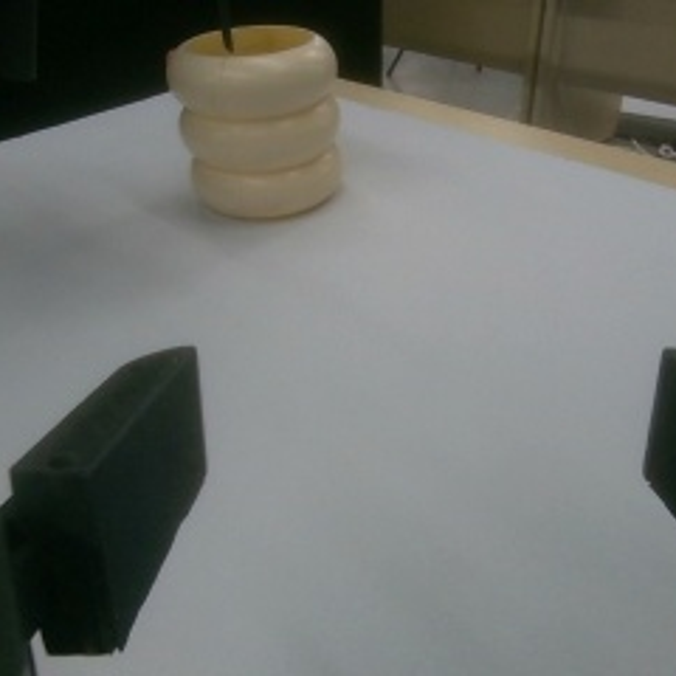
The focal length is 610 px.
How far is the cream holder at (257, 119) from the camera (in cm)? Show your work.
True size ≈ 9.5 cm
Edges: (181, 126), (336, 118)
Size in pixels = √((336 - 181)² + (126 - 118)²) = 155 px
Distance = focal length · true size / size in pixels = 610 · 9.5 / 155 = 37.4 cm
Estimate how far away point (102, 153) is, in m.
0.49
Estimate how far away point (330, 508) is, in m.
0.22
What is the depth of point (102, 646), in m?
0.07
